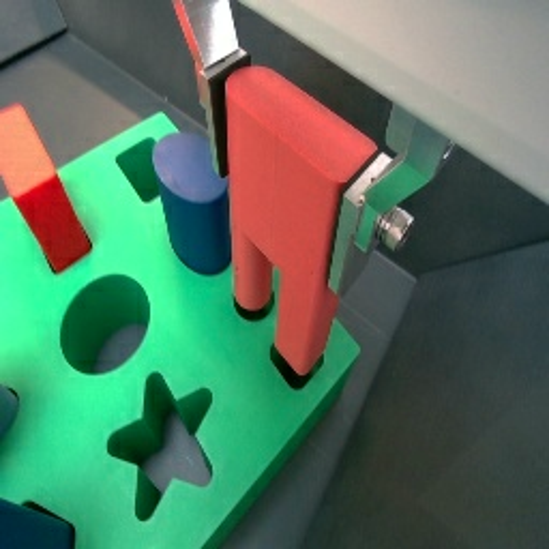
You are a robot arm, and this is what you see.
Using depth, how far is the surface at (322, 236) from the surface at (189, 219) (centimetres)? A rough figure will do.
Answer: roughly 10 centimetres
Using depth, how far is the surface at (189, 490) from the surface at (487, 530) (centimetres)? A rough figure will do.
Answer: roughly 13 centimetres
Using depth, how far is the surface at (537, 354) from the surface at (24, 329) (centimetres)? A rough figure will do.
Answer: roughly 29 centimetres
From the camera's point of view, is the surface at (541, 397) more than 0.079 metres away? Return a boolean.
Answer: true
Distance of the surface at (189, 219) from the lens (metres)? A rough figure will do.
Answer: roughly 0.19 metres
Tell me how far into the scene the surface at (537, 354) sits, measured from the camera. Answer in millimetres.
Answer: roughly 174 millimetres
